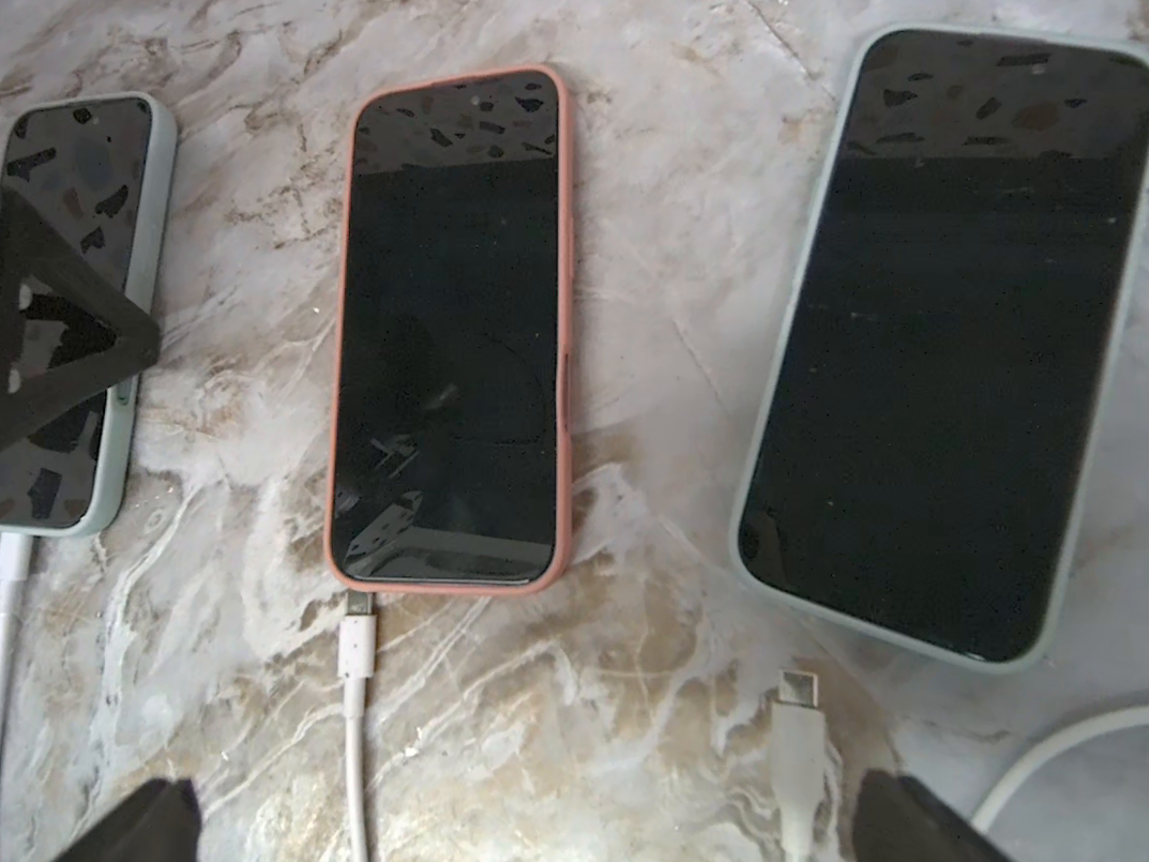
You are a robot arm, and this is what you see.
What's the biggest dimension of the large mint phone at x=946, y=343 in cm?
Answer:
14.8 centimetres
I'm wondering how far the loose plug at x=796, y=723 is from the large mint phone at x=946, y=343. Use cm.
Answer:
9.3 centimetres
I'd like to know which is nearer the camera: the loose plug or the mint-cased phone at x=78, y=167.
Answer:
the loose plug
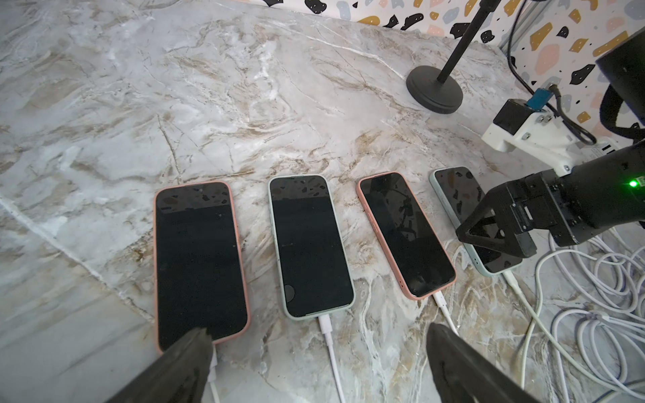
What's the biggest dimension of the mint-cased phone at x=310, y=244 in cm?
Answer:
14.6 centimetres
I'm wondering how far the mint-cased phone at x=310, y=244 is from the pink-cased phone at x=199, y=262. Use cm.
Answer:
10.6 centimetres
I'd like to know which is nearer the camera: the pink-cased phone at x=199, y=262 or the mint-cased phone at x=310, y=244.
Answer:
the pink-cased phone
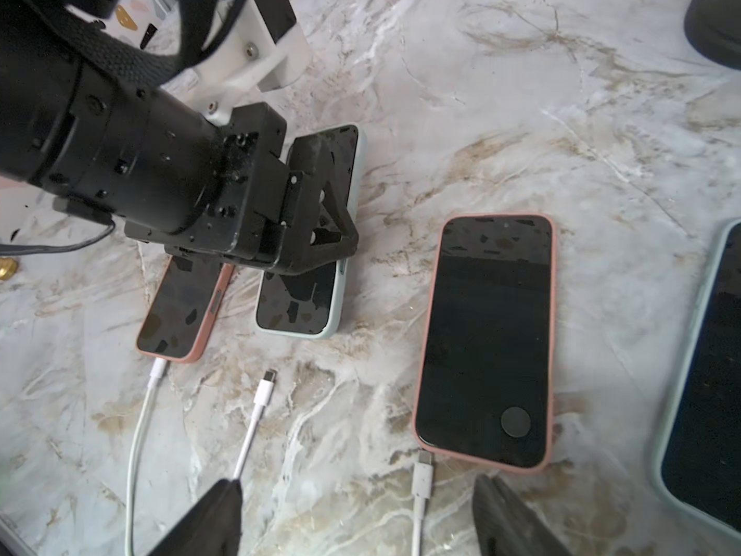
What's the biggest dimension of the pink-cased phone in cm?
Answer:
14.6 centimetres
